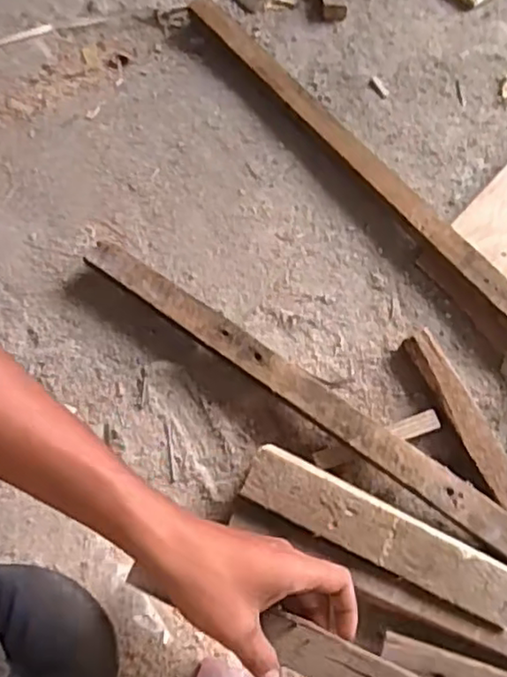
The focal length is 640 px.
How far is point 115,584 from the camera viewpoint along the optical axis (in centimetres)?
52.4

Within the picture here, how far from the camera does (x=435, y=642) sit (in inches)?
18.89

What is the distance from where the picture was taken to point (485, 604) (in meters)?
0.473

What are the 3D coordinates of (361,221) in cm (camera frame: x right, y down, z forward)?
(12.0, -12.2, 68.0)

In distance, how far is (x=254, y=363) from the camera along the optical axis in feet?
1.905

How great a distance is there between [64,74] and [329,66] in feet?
1.005

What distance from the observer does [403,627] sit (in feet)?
1.604

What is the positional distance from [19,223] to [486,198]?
1.606ft

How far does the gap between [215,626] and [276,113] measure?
55.9 centimetres

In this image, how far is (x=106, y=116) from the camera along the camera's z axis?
2.516ft

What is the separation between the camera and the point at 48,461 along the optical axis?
0.387 meters

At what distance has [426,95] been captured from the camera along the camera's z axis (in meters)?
0.762

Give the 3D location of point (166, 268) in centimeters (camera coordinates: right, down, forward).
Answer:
(-8.1, -6.7, 66.7)

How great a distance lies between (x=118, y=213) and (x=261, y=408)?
0.866 ft

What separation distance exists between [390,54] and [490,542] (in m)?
0.599

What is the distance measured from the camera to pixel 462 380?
58.1 centimetres

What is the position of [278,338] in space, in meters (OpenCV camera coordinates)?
(0.029, 0.003, 0.623)

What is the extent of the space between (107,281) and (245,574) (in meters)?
0.351
